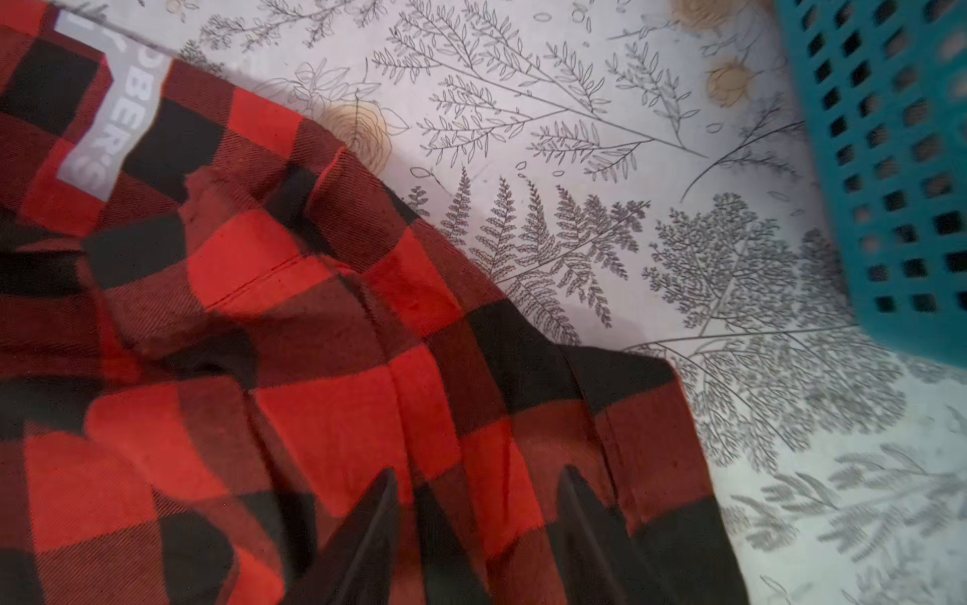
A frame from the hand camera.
the basket at column 878, row 55 lateral position vs fingertips - Right 13.1 centimetres
Own-frame vertical end effector shift toward the shirt at column 257, row 343 - Up
sideways and up-down fingertip shift to the grey label at column 139, row 66 - Left 16.3 centimetres and up 10.7 centimetres
left or right from the fingertips to the shirt at column 257, row 343 - Left
end effector to the grey label at column 139, row 66 axial - 13.4 centimetres
